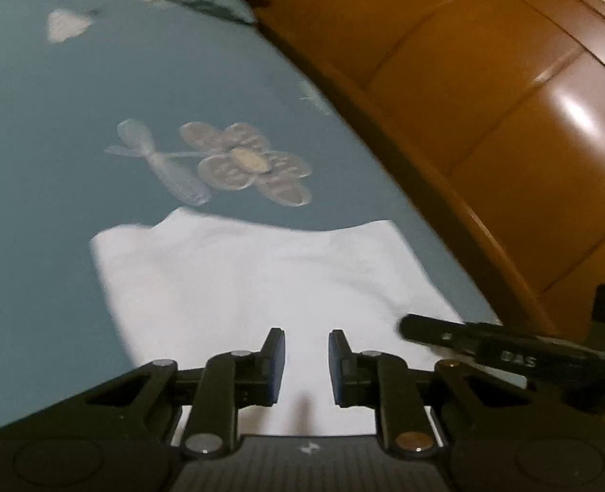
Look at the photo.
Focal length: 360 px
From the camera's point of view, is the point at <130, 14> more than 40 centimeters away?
Yes.
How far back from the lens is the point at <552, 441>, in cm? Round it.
5 centimeters.
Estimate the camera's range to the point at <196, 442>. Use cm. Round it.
6 centimeters.
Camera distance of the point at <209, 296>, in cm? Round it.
24 centimeters.
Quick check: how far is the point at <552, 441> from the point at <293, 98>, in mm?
669 millimeters.
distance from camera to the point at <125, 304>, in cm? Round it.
20 centimeters.
